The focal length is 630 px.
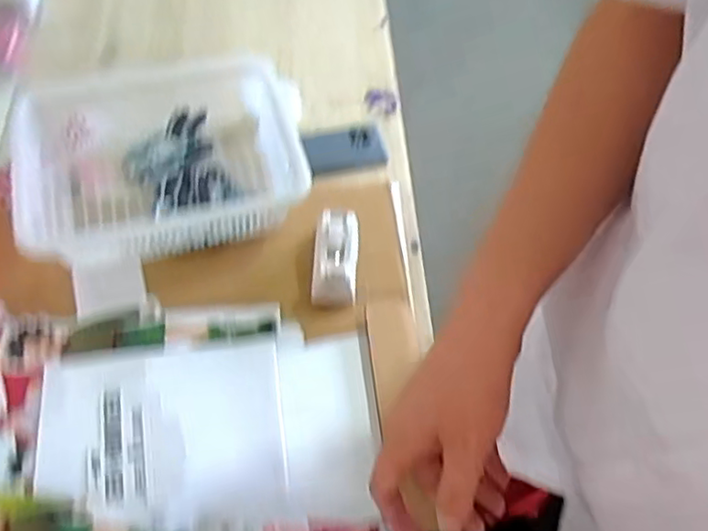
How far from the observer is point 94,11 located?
3.452 ft

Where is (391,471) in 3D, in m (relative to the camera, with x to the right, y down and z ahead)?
(0.025, 0.135, 0.415)

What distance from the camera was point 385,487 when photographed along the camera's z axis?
1.384ft

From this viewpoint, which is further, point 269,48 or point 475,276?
point 269,48

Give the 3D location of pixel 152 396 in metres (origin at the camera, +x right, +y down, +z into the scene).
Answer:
(-0.235, 0.153, 0.735)

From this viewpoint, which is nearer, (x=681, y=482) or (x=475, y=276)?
(x=681, y=482)

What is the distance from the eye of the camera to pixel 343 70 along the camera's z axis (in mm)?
1157

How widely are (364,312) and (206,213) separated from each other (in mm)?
234

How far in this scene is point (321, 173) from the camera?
91.7 cm

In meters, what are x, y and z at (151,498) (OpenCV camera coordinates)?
(-0.210, 0.242, 0.656)

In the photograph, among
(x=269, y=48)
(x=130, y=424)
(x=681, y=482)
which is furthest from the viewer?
(x=269, y=48)

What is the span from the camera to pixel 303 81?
1.147m

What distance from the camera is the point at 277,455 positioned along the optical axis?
697mm

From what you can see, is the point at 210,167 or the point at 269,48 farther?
the point at 269,48

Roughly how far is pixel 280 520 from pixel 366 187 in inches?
18.37

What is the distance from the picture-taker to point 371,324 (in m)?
0.802

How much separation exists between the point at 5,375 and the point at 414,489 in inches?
21.98

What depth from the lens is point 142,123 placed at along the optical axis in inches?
36.12

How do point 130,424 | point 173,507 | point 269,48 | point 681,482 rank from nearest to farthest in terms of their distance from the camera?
point 681,482 → point 173,507 → point 130,424 → point 269,48

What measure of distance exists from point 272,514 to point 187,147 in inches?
20.57

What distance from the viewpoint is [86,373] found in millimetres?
752

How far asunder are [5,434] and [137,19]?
70.9 centimetres

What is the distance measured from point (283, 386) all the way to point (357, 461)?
0.403 ft
